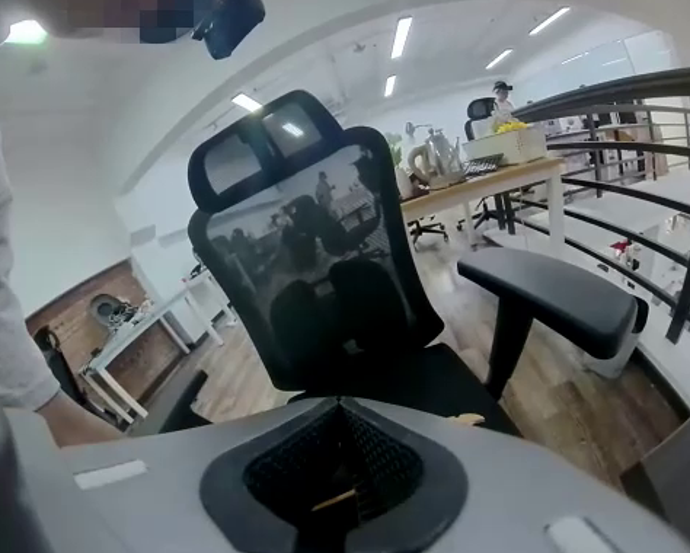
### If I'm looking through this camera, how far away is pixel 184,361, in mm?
The depth is 2243 millimetres.

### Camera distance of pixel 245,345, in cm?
The depth is 206.8 centimetres.

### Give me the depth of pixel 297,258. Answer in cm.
That's 50.1 centimetres.

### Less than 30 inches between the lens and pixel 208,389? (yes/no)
No.

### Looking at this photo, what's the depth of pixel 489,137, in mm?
That's 794 millimetres.

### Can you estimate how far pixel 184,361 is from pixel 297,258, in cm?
My estimate is 278.3 centimetres.

